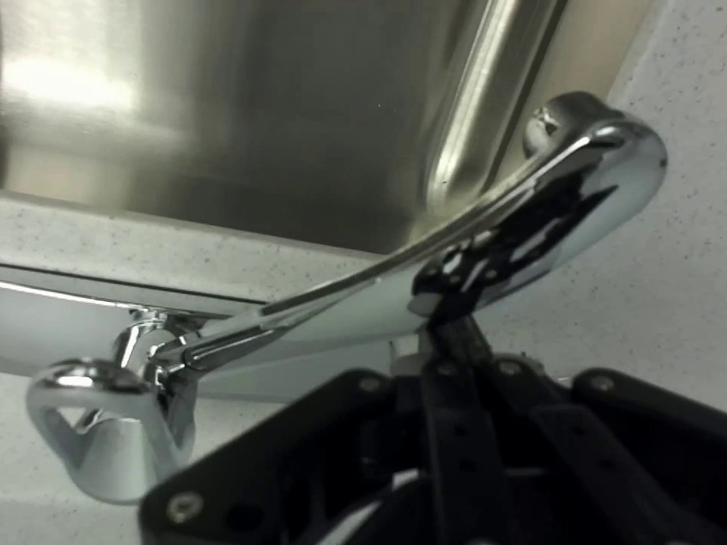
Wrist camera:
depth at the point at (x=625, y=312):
0.34 m
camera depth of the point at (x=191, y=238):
0.27 m
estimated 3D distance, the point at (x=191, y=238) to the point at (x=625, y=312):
0.25 m
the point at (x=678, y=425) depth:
0.11 m
